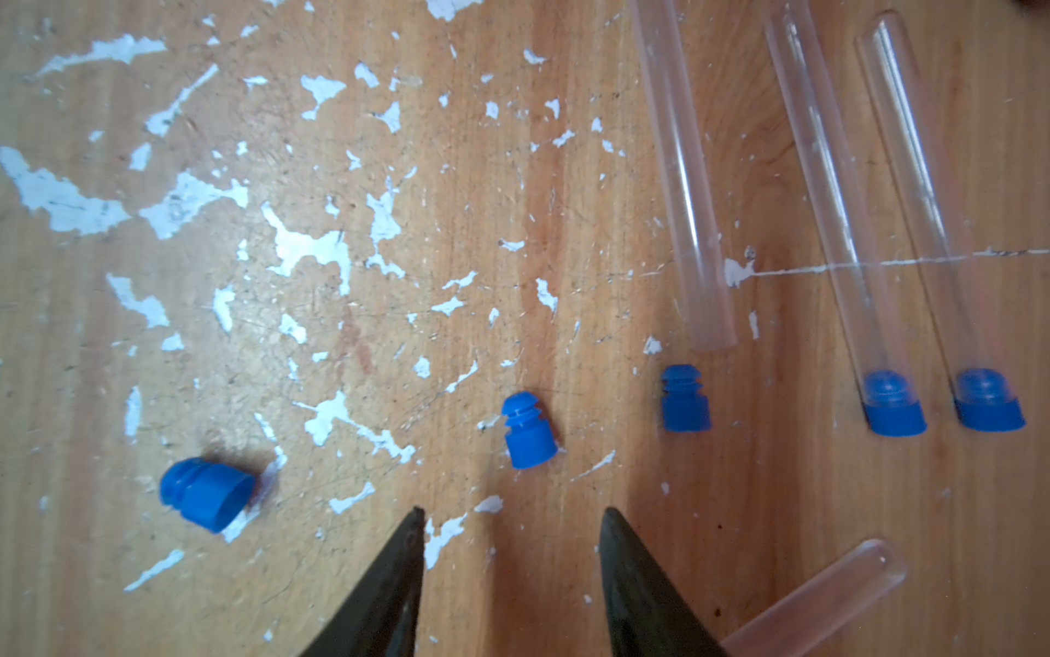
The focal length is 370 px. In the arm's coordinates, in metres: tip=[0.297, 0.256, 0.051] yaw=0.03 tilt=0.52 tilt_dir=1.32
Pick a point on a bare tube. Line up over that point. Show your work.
Bare tube: at (812, 597)
Where the gripper would land: (499, 476)
Offset right in the image ≈ 0.128 m
Offset up in the image ≈ -0.051 m
Image right, in the arm's axes = (cos(yaw), sin(yaw)) = (cos(0.03), sin(0.03)) = (1.000, 0.030)
Image up, in the arm's axes = (-sin(yaw), cos(yaw)) = (-0.030, 1.000)
Move = offset right * image right + offset up * image up = 0.128 * (1.000, 0.030) + (-0.051) * (-0.030, 1.000) = (0.130, -0.047) m
Target = tip + move = (0.297, 0.256) + (0.130, -0.047) = (0.427, 0.209) m
Distance to move = sqrt(0.130^2 + (-0.047)^2) = 0.138 m
Lined up before the move (within 0.02 m)? 0.138 >= 0.02, so no
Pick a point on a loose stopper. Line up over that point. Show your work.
Loose stopper: at (528, 430)
Where the gripper would land: (499, 476)
Offset right in the image ≈ 0.009 m
Offset up in the image ≈ 0.017 m
Image right, in the arm's axes = (cos(yaw), sin(yaw)) = (cos(0.03), sin(0.03)) = (1.000, 0.030)
Image up, in the arm's axes = (-sin(yaw), cos(yaw)) = (-0.030, 1.000)
Move = offset right * image right + offset up * image up = 0.009 * (1.000, 0.030) + 0.017 * (-0.030, 1.000) = (0.008, 0.017) m
Target = tip + move = (0.297, 0.256) + (0.008, 0.017) = (0.305, 0.273) m
Distance to move = sqrt(0.008^2 + 0.017^2) = 0.019 m
Lined up before the move (within 0.02 m)? 0.019 < 0.02, so yes
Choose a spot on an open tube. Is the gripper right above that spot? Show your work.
Open tube: at (684, 187)
Where the gripper would land: (499, 476)
Offset right in the image ≈ 0.071 m
Offset up in the image ≈ 0.100 m
Image right, in the arm's axes = (cos(yaw), sin(yaw)) = (cos(0.03), sin(0.03)) = (1.000, 0.030)
Image up, in the arm's axes = (-sin(yaw), cos(yaw)) = (-0.030, 1.000)
Move = offset right * image right + offset up * image up = 0.071 * (1.000, 0.030) + 0.100 * (-0.030, 1.000) = (0.068, 0.102) m
Target = tip + move = (0.297, 0.256) + (0.068, 0.102) = (0.365, 0.358) m
Distance to move = sqrt(0.068^2 + 0.102^2) = 0.123 m
Lined up (within 0.02 m)? 0.123 >= 0.02, so no
